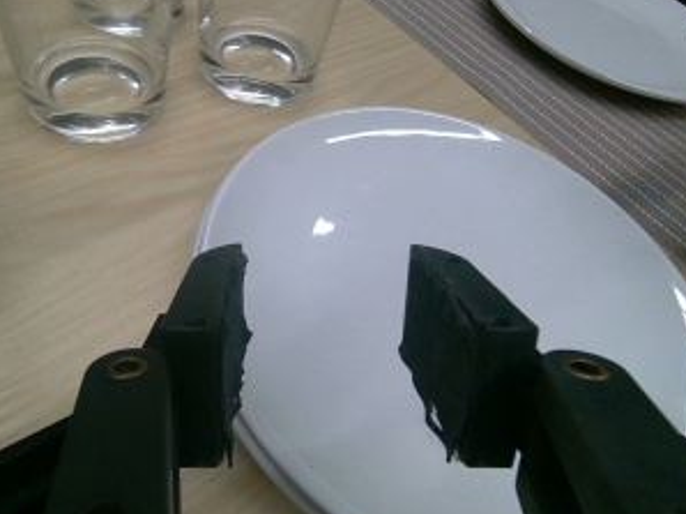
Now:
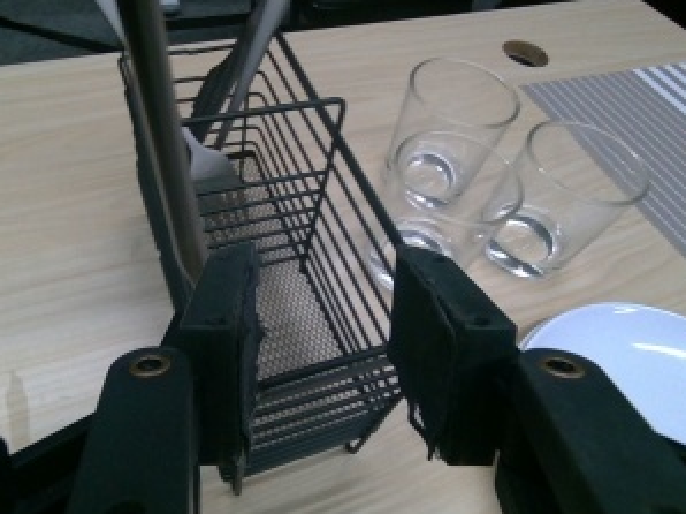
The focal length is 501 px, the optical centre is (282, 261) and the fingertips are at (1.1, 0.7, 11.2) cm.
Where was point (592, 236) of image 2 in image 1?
[325, 30]
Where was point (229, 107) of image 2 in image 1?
out of view
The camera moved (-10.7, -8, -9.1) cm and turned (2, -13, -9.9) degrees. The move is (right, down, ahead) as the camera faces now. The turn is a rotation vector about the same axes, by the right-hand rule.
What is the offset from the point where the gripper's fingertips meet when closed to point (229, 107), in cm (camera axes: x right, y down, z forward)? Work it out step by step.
In image 1: out of view, so can't triangulate
Depth ≈ 26.9 cm
Right of the camera = (x - centre x) * depth / focal length = (229 - 282) * 26.9 / 501 = -2.8 cm
Down from the camera = (y - centre y) * depth / focal length = (107 - 261) * 26.9 / 501 = -8.3 cm
Offset = (right, down, depth) - fingertips = (-2.8, -8.3, 26.9) - (1.1, 0.7, 11.2) = (-3.9, -9.0, 15.7) cm
Between the fingers? no
